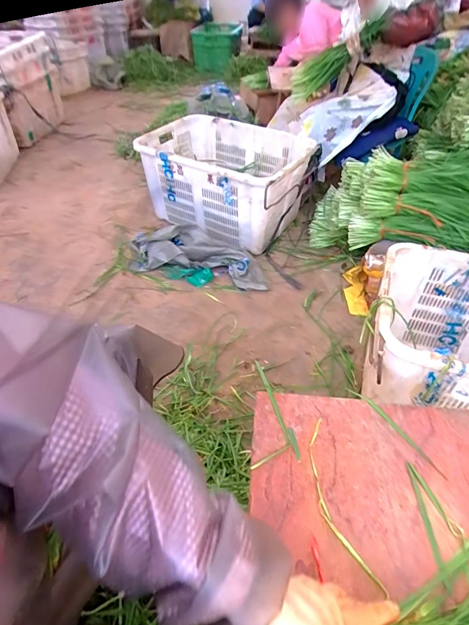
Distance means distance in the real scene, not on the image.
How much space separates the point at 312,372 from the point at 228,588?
855 mm

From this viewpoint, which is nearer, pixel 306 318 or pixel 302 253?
pixel 306 318

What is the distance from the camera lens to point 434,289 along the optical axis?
106.4 cm

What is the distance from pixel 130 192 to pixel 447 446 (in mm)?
1682

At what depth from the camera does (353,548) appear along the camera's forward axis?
44.1cm

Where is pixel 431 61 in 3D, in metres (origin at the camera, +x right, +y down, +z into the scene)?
(0.882, -1.121, 1.571)

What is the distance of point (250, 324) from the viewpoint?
1295 mm

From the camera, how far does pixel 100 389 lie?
31.6cm

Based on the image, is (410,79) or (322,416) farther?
(410,79)

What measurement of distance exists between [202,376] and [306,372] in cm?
32.8

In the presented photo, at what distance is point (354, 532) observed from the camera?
454 mm

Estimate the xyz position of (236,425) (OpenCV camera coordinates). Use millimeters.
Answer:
(6, 305, 946)

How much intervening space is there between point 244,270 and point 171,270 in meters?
0.293

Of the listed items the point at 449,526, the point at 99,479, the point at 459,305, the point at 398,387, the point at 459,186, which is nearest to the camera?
the point at 99,479

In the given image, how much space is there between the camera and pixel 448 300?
3.513ft

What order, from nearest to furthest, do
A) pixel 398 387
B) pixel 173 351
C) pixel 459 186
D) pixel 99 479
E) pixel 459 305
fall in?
pixel 99 479 → pixel 173 351 → pixel 398 387 → pixel 459 305 → pixel 459 186

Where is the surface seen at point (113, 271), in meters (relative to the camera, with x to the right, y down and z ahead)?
(-0.499, -0.167, 1.449)

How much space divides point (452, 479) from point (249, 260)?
1043mm

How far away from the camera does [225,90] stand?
1.946 meters

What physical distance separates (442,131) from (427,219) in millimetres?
707

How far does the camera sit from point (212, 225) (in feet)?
4.998

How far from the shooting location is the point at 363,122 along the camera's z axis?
150.4 centimetres

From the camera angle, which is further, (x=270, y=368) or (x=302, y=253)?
(x=302, y=253)
